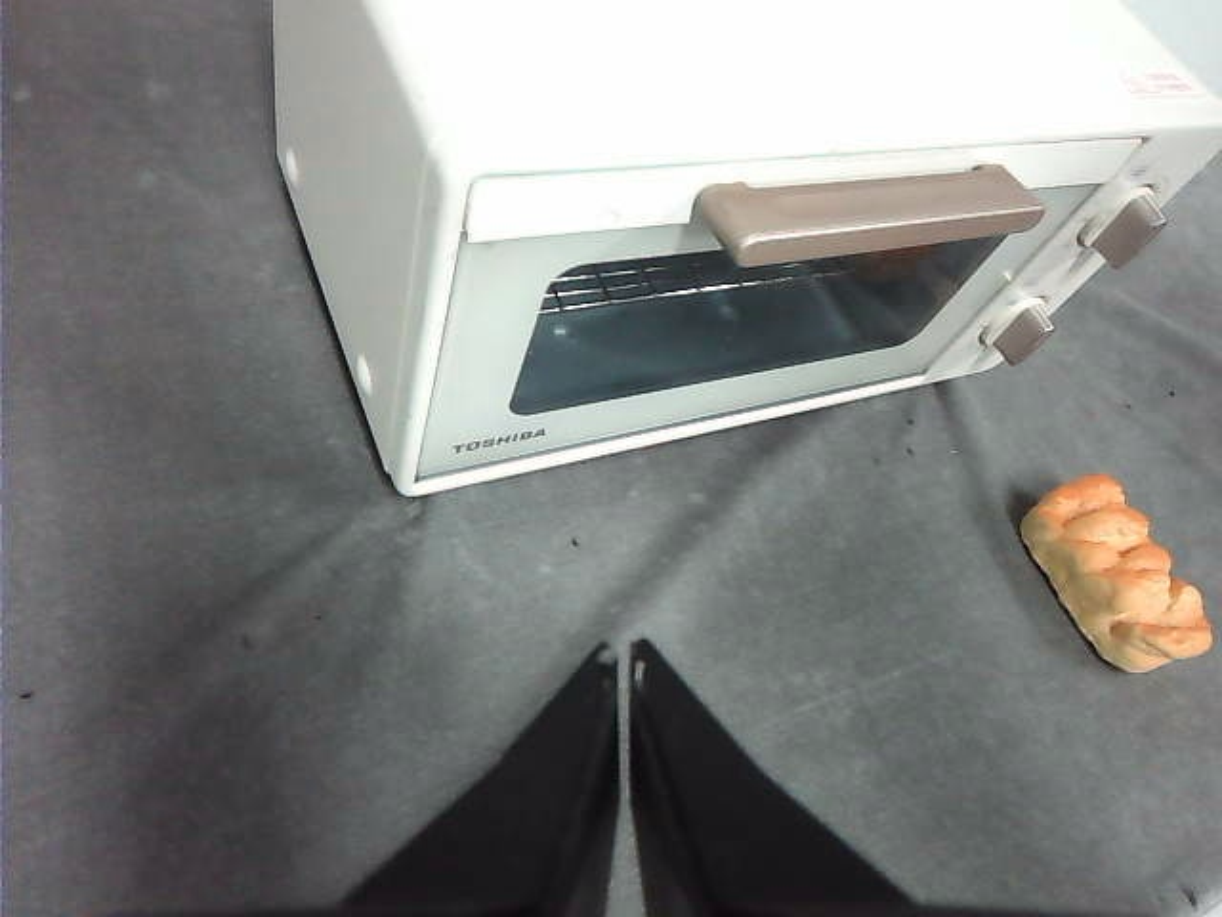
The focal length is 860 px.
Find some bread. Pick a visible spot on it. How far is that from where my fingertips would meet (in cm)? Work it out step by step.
Where the fingertips would meet: pixel (624, 634), depth ≈ 13.3 cm
Bread: pixel (1142, 619), depth ≈ 43.4 cm
Forward = object depth − fingertip depth = 43.4 − 13.3 = 30.1 cm
Right of the fingertips ≈ 25.7 cm
Down from the fingertips ≈ 5.3 cm
Distance = √(forward² + right² + down²) = √(30.1² + 25.7² + 5.3²) = 39.9 cm
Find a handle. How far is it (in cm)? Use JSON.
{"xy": [875, 214], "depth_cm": 28.1}
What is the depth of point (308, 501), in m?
0.382
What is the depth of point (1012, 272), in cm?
42.9
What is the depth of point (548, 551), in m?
0.403
